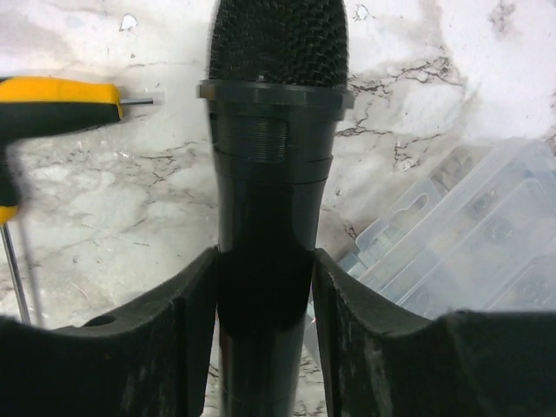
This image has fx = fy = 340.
> How far is it from the fingertips to the black microphone? Measure in centimetres. Just the number.
7.4
